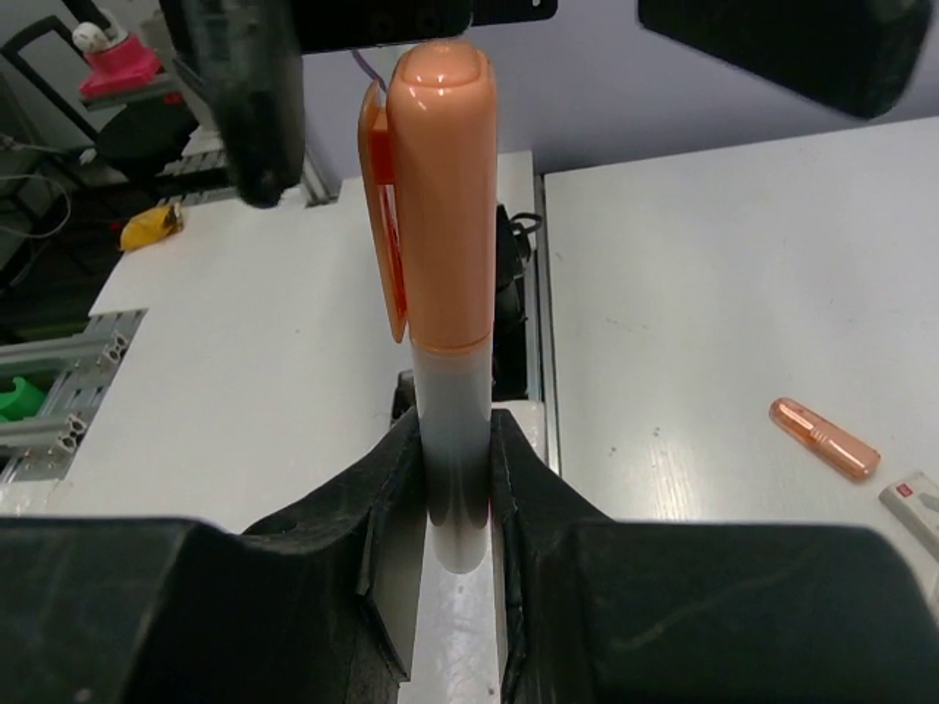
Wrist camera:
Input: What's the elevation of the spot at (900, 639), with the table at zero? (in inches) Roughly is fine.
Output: 16 in
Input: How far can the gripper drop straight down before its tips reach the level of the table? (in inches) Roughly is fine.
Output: 13 in
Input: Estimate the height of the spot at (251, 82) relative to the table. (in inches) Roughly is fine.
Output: 17 in
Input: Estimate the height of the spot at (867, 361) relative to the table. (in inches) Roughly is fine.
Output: 0 in
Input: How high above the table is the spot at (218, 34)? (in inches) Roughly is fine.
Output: 17 in
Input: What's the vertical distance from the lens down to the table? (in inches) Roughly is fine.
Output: 18 in
